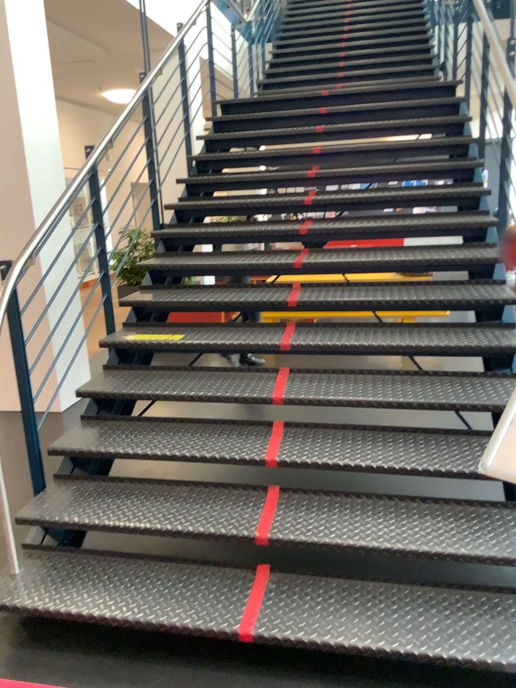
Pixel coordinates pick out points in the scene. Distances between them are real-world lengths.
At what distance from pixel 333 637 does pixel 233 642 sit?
37 centimetres

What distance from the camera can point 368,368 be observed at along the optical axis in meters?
2.75

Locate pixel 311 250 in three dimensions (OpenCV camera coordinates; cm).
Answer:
(33, -52, 343)

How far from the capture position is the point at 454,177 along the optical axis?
3.86m

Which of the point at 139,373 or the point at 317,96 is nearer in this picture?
the point at 139,373

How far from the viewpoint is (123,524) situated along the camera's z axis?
7.41ft

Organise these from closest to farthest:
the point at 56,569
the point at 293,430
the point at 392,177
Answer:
the point at 56,569, the point at 293,430, the point at 392,177

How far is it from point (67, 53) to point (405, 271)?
3.18 meters

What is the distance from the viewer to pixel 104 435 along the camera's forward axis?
2660mm

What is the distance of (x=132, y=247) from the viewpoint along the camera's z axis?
3.57 meters

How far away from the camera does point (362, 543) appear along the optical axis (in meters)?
2.01

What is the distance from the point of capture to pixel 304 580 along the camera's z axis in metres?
2.09

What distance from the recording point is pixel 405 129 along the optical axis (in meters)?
4.34

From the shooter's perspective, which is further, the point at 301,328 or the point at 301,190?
the point at 301,190

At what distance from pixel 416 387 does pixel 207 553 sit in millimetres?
1164

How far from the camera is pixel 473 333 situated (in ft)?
9.32

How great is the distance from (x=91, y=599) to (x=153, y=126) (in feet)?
9.65

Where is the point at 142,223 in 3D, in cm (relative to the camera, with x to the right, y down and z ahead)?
(-77, -76, 381)

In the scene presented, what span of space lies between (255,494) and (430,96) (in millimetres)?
3566

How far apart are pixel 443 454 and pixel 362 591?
649mm

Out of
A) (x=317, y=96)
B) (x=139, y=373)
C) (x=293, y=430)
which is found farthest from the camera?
(x=317, y=96)

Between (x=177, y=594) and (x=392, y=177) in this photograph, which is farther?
(x=392, y=177)

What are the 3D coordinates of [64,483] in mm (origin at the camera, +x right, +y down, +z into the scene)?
(-860, 659, 2547)
